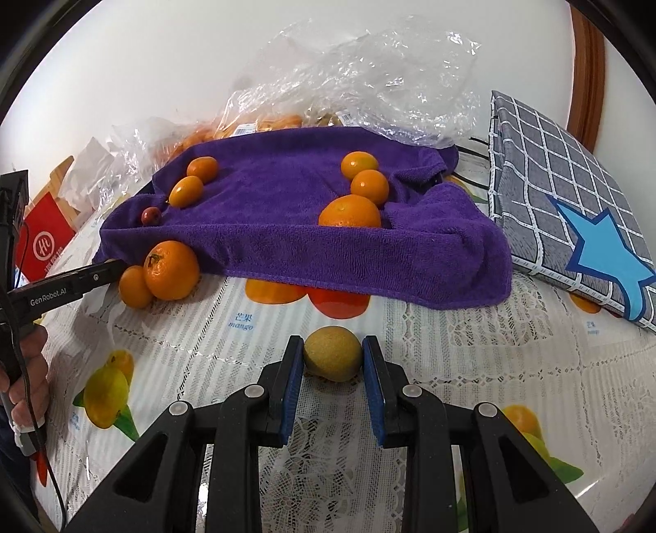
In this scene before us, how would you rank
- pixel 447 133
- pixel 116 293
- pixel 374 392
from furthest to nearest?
pixel 447 133, pixel 116 293, pixel 374 392

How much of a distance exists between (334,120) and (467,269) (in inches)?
11.12

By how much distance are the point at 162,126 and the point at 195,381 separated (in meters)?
0.465

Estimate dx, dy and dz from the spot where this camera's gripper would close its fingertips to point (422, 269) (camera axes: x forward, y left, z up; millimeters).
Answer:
(2, -47, 42)

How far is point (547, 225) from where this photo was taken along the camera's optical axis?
0.152m

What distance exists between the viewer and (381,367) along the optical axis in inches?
3.58

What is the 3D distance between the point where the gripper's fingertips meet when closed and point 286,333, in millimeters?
29

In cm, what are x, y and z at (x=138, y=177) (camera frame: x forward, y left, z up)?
(30.8, 33.1, 17.3)

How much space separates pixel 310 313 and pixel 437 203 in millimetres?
106

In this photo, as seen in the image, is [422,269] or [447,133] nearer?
[422,269]

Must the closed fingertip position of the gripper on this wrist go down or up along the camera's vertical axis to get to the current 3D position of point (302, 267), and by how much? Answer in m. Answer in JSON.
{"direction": "up", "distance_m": 0.044}

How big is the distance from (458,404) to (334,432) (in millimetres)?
61

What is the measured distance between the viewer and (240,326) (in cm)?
14.3

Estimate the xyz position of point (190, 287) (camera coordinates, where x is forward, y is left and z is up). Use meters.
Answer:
(0.152, 0.097, -0.005)

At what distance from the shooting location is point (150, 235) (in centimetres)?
15.9

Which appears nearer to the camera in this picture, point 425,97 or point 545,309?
point 545,309

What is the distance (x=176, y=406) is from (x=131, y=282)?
13.1 cm

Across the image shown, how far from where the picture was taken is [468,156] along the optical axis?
272mm

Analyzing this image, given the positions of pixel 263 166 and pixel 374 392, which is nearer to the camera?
pixel 374 392

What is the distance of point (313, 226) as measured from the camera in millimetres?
138

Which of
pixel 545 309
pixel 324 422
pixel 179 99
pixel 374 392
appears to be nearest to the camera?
pixel 374 392

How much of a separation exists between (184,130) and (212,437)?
501mm

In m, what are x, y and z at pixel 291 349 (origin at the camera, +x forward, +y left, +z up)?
(0.104, 0.018, -0.030)

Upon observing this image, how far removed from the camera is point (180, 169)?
0.911 ft

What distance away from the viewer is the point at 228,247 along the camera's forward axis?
0.154 metres

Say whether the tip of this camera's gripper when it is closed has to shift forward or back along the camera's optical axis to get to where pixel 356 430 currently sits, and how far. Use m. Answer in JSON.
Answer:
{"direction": "back", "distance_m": 0.029}

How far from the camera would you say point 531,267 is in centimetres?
13.5
